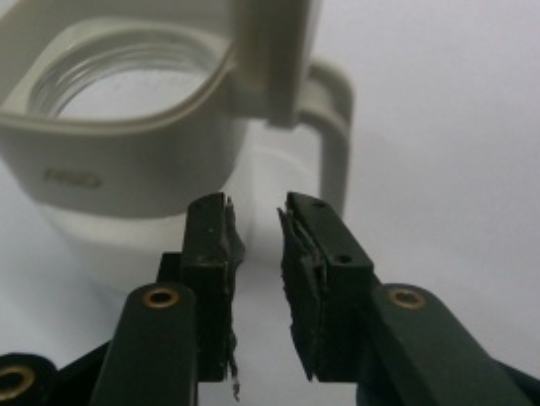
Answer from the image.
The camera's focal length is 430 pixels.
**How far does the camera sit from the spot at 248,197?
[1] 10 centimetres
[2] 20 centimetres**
[2]

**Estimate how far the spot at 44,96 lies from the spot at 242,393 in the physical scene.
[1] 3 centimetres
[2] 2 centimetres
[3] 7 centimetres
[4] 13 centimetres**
[4]

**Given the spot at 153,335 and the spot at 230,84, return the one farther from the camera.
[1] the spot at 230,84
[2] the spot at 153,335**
[1]

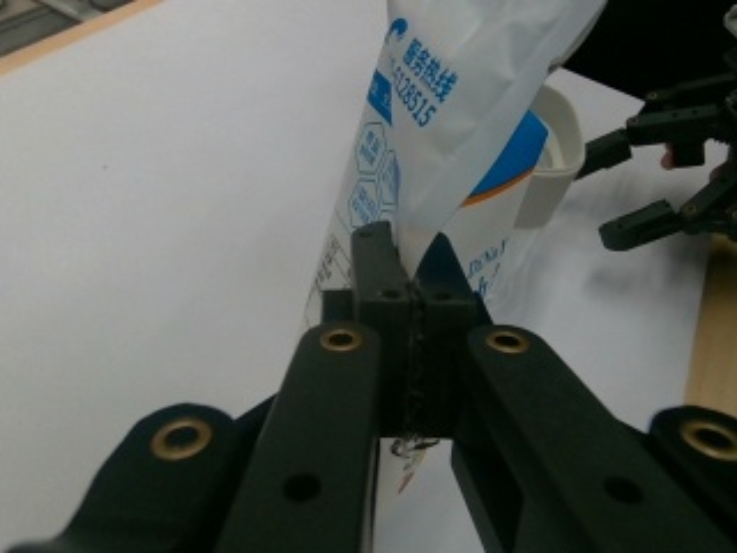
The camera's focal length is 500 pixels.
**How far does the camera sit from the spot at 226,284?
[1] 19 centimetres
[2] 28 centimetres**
[2]

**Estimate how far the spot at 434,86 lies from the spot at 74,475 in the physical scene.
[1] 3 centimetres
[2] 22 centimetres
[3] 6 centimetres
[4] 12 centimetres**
[2]

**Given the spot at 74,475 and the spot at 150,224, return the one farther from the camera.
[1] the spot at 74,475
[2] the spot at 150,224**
[2]

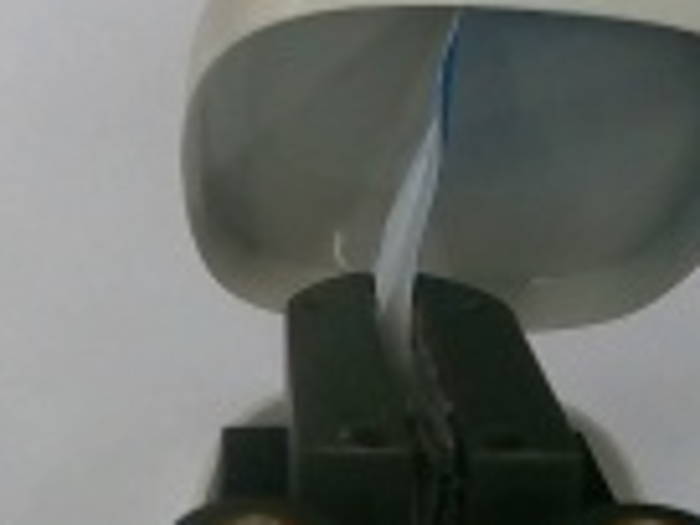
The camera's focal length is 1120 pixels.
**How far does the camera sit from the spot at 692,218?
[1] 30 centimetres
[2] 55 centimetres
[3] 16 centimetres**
[3]

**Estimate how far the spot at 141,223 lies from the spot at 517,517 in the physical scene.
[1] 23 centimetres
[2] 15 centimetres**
[1]

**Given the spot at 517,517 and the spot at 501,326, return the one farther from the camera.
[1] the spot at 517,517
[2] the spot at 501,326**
[2]

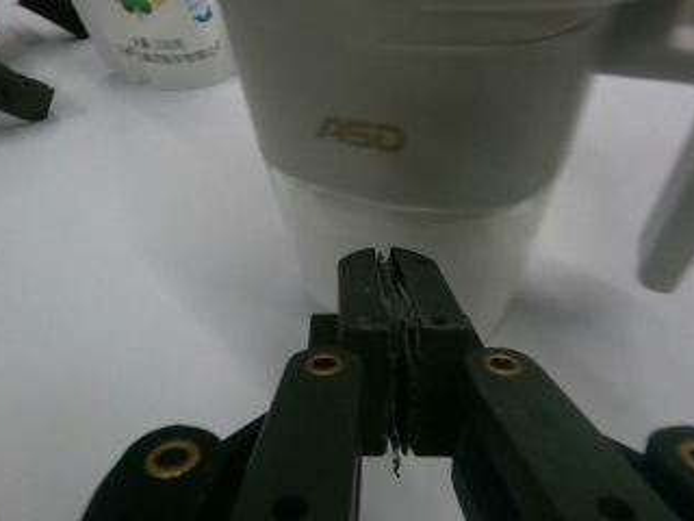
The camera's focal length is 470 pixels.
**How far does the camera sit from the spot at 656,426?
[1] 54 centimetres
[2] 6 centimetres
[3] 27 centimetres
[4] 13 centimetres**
[4]

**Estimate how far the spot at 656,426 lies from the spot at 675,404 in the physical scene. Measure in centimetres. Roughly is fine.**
1 centimetre

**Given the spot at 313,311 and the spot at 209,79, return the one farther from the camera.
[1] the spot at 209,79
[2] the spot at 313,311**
[1]

